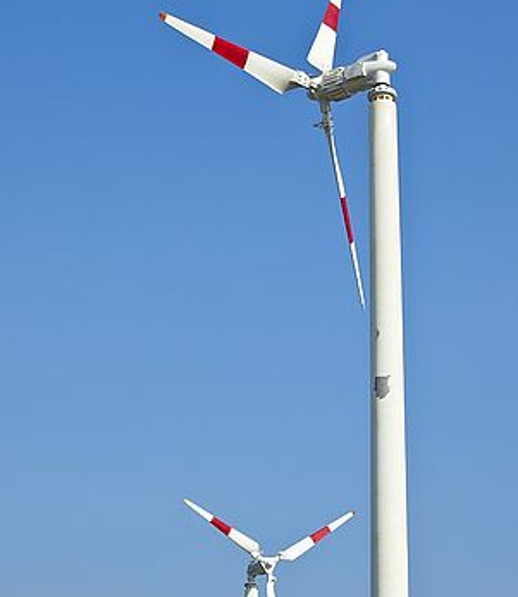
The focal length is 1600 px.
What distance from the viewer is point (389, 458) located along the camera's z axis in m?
32.0

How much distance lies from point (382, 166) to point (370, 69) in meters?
3.22

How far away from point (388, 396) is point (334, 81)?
9899 millimetres

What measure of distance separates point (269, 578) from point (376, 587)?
3469 cm

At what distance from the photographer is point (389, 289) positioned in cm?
3307

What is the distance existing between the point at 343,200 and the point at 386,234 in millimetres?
8828

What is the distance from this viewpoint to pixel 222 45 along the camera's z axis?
4296cm

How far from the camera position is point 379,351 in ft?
107

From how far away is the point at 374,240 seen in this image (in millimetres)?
33781

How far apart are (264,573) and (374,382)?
34.9m

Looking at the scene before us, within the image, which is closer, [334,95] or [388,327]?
[388,327]

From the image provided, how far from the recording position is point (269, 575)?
215 ft

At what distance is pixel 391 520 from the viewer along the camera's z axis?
1238 inches

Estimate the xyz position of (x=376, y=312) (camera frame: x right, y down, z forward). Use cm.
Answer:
(241, 29, 3298)

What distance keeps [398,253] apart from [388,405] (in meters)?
3.39

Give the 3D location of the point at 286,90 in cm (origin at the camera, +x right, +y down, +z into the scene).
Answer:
(71, -535, 4145)

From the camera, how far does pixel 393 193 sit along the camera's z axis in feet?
112

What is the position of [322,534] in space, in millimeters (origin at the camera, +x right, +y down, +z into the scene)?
(2689, 9924, 66877)

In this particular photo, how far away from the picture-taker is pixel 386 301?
33.0 metres
